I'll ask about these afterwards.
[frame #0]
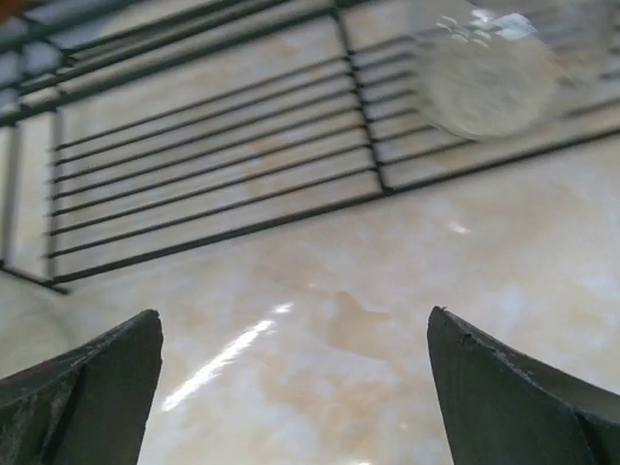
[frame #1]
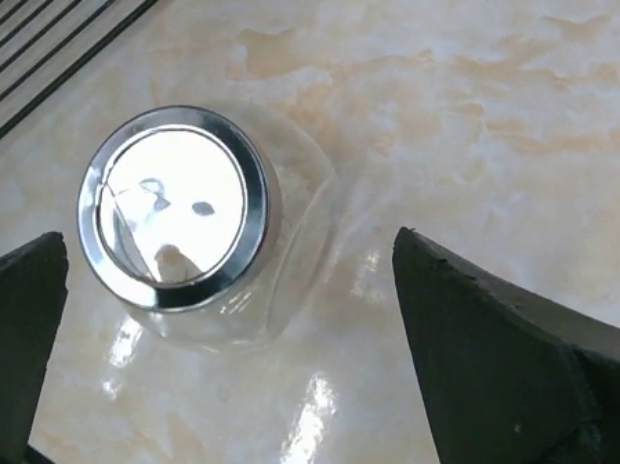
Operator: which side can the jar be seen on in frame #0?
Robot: right
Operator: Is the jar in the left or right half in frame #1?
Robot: left
